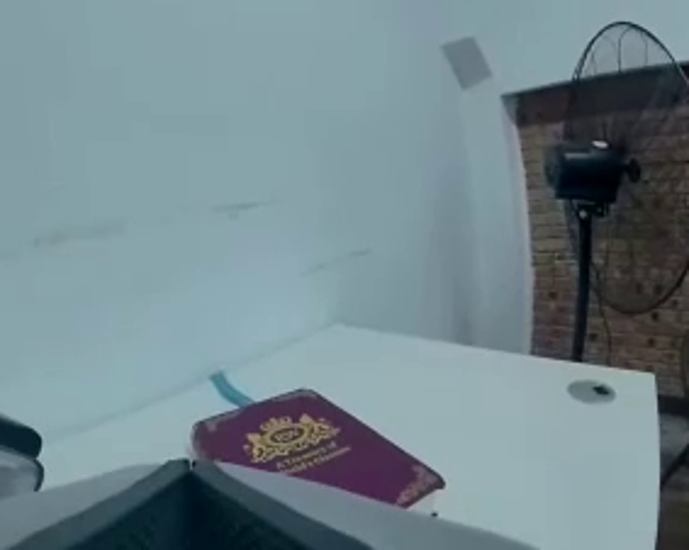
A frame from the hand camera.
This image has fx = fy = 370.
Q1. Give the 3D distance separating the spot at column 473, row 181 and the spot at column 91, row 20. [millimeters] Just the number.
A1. 1594

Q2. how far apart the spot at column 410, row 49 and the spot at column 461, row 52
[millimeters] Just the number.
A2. 393

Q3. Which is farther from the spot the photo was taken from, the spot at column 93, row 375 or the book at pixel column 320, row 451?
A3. spot at column 93, row 375

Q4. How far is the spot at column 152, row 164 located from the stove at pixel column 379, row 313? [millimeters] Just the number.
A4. Can't see any stove

